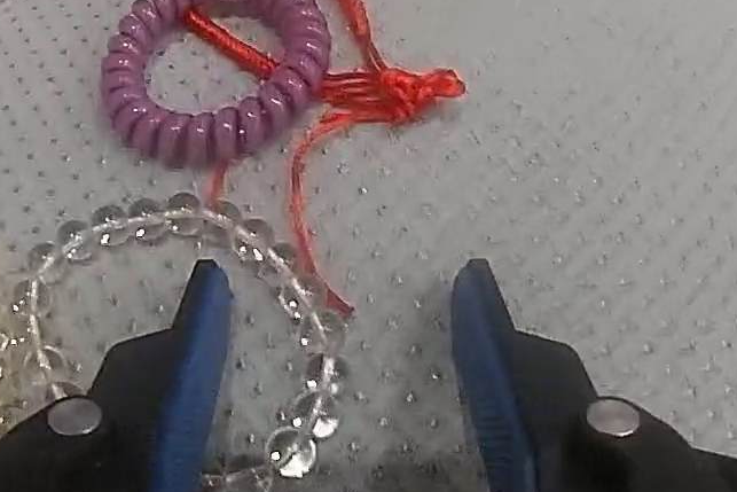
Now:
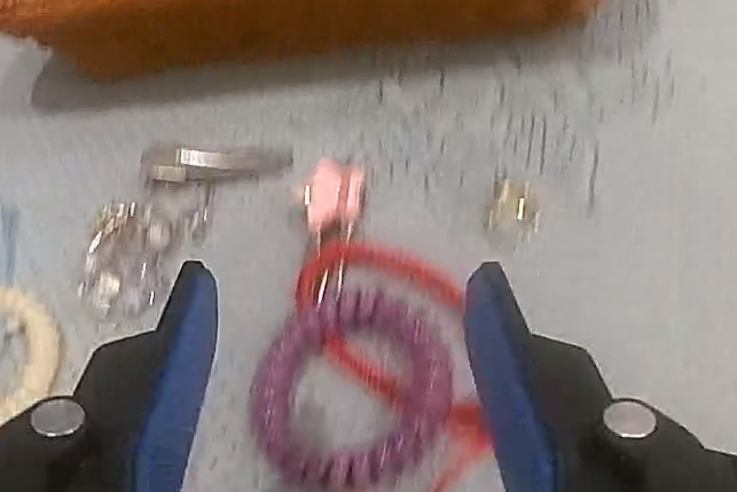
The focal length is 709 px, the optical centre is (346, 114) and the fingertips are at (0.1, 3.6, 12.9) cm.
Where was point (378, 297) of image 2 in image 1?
out of view
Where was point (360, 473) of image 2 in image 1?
[221, 139]
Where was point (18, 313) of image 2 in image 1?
out of view
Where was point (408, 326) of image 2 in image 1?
[281, 1]
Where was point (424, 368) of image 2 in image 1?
[298, 41]
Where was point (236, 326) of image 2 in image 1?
[94, 14]
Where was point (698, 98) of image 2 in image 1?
out of view
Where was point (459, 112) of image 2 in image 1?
out of view
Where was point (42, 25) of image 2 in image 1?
out of view
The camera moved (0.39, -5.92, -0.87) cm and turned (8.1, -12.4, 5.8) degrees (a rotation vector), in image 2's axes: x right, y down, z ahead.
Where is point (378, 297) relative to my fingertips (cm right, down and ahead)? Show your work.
Match in image 1: out of view, so can't triangulate
Estimated depth ≈ 18.7 cm
Right of the camera ≈ 0.9 cm
Down from the camera ≈ 5.0 cm
From the fingertips = (right, down, depth) − fingertips = (0.9, 5.0, 18.7) − (0.1, 3.6, 12.9) = (0.8, 1.4, 5.8) cm
Would the fingertips close on that exact spot? no
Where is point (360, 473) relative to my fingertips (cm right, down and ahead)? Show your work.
Match in image 1: (221, 139)
Lens distortion: too large to triangulate
Estimated depth ≈ 15.2 cm
Right of the camera ≈ 0.3 cm
Down from the camera ≈ 8.5 cm
From the fingertips = (right, down, depth) − fingertips = (0.3, 8.5, 15.2) − (0.1, 3.6, 12.9) = (0.2, 4.9, 2.3) cm
Would the fingertips close on that exact spot? no
